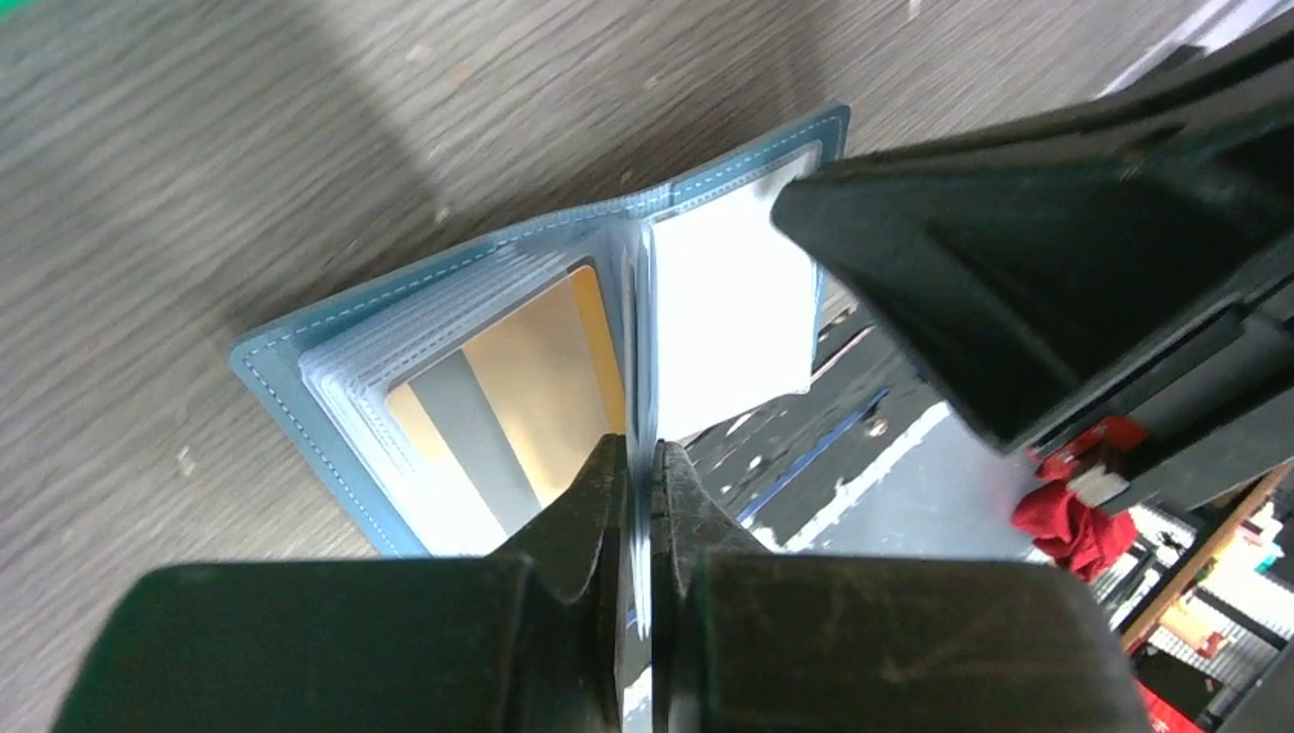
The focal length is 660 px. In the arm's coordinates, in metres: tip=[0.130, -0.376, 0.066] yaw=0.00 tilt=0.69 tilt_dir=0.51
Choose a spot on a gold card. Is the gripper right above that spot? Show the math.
Gold card: pixel (505, 413)
Spot straight below the gripper: (558, 380)
Error right in the picture ≈ -0.015 m
Error up in the picture ≈ -0.005 m
Picture right, in the arm's axes = (cos(yaw), sin(yaw)) = (cos(0.00), sin(0.00)) = (1.000, 0.000)
Picture up, in the arm's axes = (-sin(yaw), cos(yaw)) = (0.000, 1.000)
Move = error right × picture right + error up × picture up = -0.015 × (1.000, 0.000) + (-0.005) × (0.000, 1.000) = (-0.015, -0.005) m
New position = tip + move = (0.130, -0.376) + (-0.015, -0.005) = (0.115, -0.381) m
Distance to move = √((-0.015)² + (-0.005)²) = 0.016 m
Lined up (within 0.02 m)? 0.016 < 0.02, so yes
